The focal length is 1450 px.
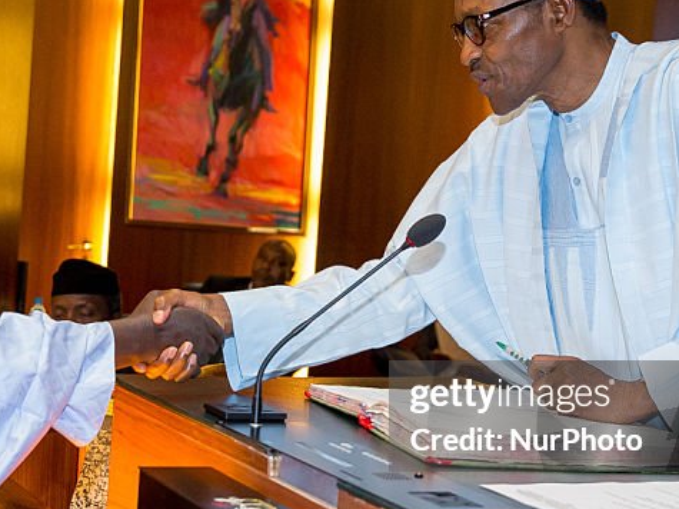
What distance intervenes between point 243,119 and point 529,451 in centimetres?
748

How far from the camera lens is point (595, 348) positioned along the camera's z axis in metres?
2.87

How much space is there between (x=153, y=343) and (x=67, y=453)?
1126mm

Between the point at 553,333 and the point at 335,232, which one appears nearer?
the point at 553,333

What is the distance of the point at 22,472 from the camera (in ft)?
11.6

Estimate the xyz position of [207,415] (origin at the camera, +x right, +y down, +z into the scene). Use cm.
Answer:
(-23, 28, 249)

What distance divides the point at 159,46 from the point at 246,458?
24.8 feet

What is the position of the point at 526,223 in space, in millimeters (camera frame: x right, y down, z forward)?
(390, -64, 3057)

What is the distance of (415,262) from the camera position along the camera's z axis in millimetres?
3221

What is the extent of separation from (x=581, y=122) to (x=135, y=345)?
1.03 meters

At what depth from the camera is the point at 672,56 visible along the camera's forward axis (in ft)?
9.46

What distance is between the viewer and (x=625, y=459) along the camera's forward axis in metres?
2.18

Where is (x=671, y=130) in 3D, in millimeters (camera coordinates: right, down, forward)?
(626, -234, 2787)

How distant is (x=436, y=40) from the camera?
9.14 m

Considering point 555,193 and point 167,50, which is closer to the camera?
point 555,193

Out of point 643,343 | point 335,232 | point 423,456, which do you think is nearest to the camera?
point 423,456

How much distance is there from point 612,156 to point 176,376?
0.97 meters

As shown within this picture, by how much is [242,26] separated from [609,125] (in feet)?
22.4

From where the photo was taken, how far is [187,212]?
957 cm

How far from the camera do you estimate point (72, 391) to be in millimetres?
2388

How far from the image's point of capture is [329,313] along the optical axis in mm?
3154

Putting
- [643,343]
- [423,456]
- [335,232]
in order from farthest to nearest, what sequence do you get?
[335,232]
[643,343]
[423,456]

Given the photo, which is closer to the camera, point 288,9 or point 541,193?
point 541,193
